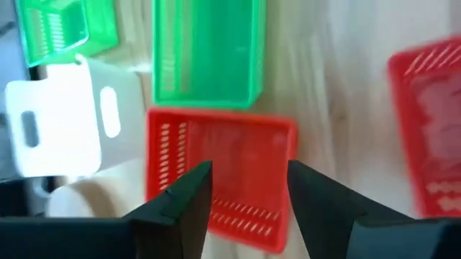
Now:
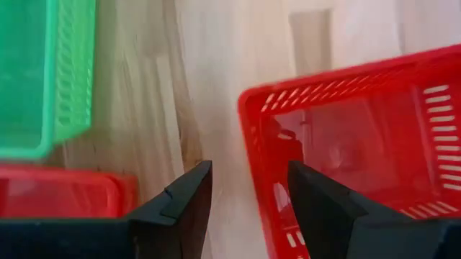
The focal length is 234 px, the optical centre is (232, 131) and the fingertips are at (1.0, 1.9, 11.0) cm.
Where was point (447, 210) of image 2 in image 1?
out of view
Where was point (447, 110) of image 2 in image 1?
out of view
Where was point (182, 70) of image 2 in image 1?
[330, 42]
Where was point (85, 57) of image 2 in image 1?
[262, 41]
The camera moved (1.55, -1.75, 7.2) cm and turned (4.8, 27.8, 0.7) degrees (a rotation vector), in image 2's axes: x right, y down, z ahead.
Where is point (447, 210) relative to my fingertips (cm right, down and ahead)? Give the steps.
Match in image 1: out of view, so can't triangulate
Depth ≈ 18.1 cm
Right of the camera ≈ 16.9 cm
Down from the camera ≈ 6.2 cm
Offset = (right, down, depth) - fingertips = (16.9, 6.2, 18.1) - (1.0, 1.9, 11.0) = (15.9, 4.3, 7.1) cm
Is that point where the fingertips would close? no
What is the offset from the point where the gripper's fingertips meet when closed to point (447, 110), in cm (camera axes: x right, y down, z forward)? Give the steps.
Match in image 1: out of view, so can't triangulate
Depth ≈ 17.9 cm
Right of the camera ≈ 16.7 cm
Down from the camera ≈ -1.6 cm
Offset = (right, down, depth) - fingertips = (16.7, -1.6, 17.9) - (1.0, 1.9, 11.0) = (15.7, -3.5, 6.9) cm
Is that point where the fingertips would close? no
